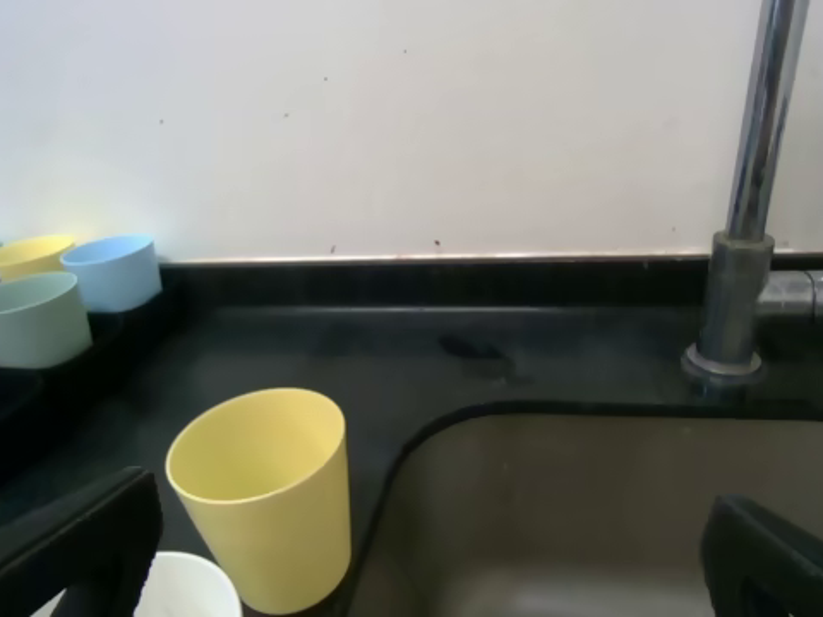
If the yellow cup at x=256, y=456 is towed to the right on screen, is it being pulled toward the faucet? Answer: yes
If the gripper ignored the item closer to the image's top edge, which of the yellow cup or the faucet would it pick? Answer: the yellow cup
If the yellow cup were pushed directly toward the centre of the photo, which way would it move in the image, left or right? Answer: right
